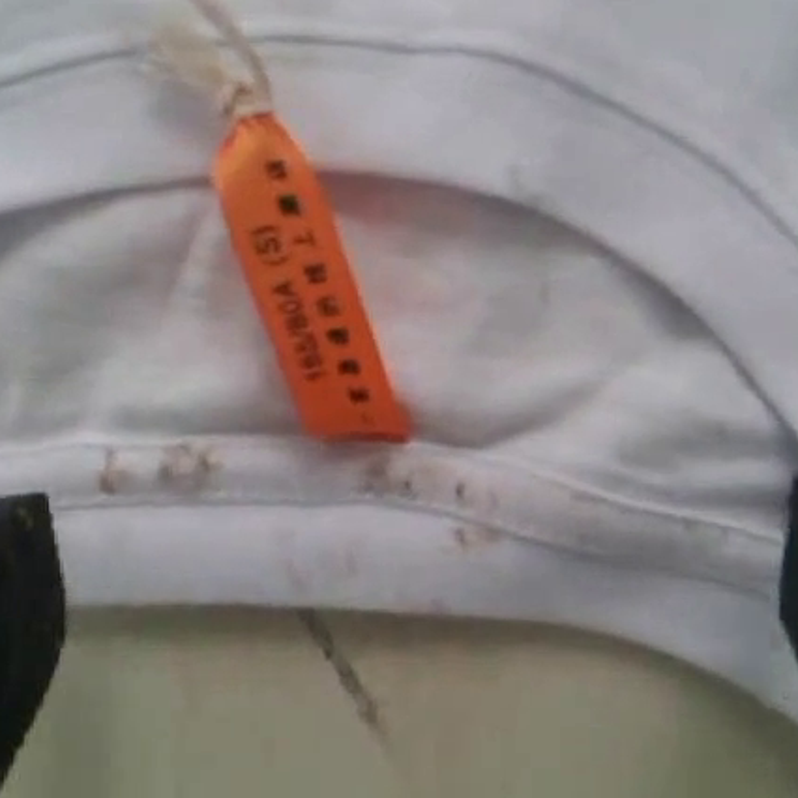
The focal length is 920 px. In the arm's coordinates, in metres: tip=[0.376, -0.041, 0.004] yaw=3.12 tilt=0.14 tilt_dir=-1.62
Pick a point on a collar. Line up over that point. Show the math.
Collar: at (429, 519)
Spot straight below the gripper: (416, 468)
Gap right in the picture ≈ 0.002 m
Gap up in the picture ≈ -0.009 m
Picture right, in the arm's axes = (cos(yaw), sin(yaw)) = (cos(3.12), sin(3.12)) = (-1.000, 0.022)
Picture up, in the arm's axes = (-sin(yaw), cos(yaw)) = (-0.022, -1.000)
Move = gap right × picture right + gap up × picture up = 0.002 × (-1.000, 0.022) + (-0.009) × (-0.022, -1.000) = (-0.002, 0.009) m
Goal = tip + move = (0.376, -0.041) + (-0.002, 0.009) = (0.374, -0.032) m
Distance to move = √((-0.002)² + 0.009²) = 0.009 m
Lined up already (within 0.02 m)? 0.009 < 0.02, so yes
